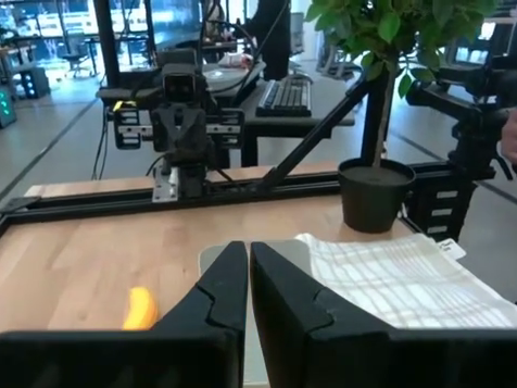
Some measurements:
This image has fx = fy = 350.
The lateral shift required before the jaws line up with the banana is 10.0 centimetres to the left.
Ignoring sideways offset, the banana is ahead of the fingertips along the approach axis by 24.2 centimetres.
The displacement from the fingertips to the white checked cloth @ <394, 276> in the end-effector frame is 22.6 centimetres to the right, 20.2 centimetres down and 31.1 centimetres forward.
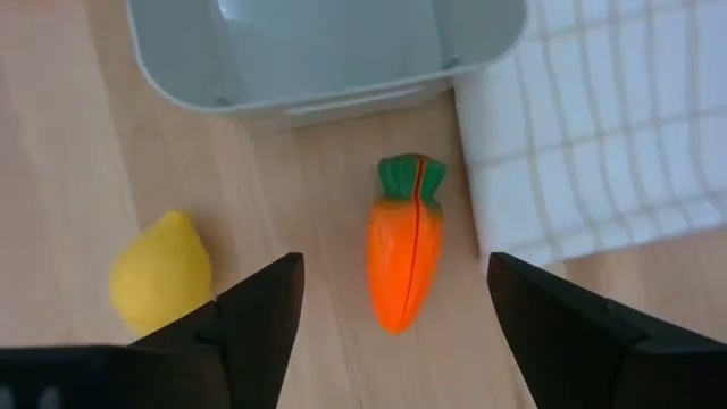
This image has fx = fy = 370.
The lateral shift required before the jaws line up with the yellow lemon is 10.2 centimetres to the left.
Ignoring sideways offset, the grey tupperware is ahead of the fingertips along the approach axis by 11.8 centimetres.
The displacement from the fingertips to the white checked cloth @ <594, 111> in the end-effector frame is 11.7 centimetres to the right, 3.6 centimetres up and 11.5 centimetres forward.
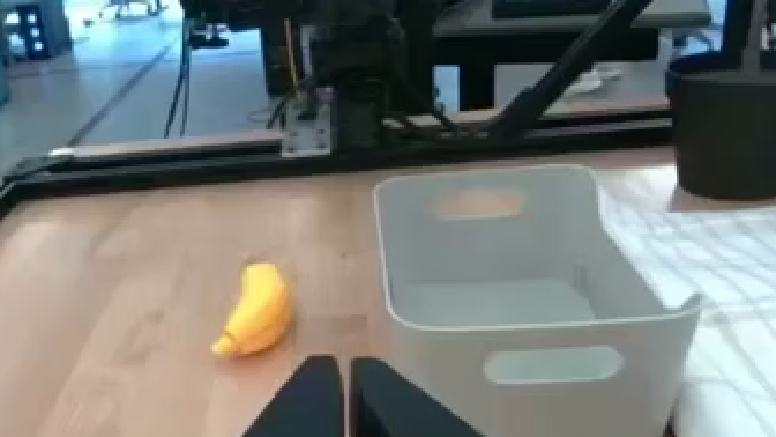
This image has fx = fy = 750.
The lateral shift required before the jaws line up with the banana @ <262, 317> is 2.3 centimetres to the left.
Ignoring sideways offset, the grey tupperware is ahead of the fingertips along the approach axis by 18.6 centimetres.
